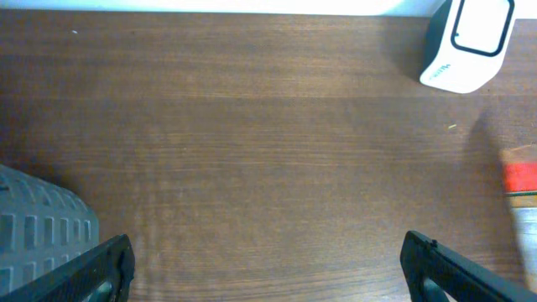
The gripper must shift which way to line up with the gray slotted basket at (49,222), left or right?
Left
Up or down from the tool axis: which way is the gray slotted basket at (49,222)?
Down
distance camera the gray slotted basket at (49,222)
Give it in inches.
Roughly 9.1 in
